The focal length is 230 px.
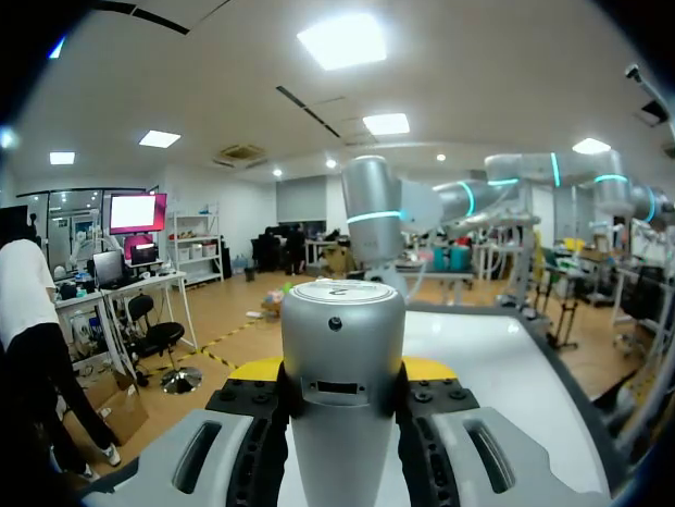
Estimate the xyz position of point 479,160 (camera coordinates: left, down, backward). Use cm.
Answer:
(-289.3, -194.0, -379.7)

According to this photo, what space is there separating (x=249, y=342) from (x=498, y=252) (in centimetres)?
481.0

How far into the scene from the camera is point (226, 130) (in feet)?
9.22

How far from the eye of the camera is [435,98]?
2121 mm

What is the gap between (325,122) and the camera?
2.98m

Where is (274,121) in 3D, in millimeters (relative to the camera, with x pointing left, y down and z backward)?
(908, -1874, -2800)

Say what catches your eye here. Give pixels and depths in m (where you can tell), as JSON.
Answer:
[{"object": "probe", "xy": [341, 322]}, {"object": "whiteboard", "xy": [504, 371], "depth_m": 0.339}]

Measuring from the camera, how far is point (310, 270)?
5.02m

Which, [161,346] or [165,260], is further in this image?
[165,260]

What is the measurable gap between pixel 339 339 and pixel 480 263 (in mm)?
5220

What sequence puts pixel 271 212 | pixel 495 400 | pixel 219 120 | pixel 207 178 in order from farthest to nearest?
pixel 271 212
pixel 207 178
pixel 219 120
pixel 495 400

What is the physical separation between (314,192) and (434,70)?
4226mm

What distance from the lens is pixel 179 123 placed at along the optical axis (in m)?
2.24

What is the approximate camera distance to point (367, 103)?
244.0 centimetres

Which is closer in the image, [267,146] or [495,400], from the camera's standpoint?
[495,400]

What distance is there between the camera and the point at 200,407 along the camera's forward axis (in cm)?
103.7

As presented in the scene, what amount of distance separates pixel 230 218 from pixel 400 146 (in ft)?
13.25

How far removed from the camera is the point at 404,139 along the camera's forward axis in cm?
354.9
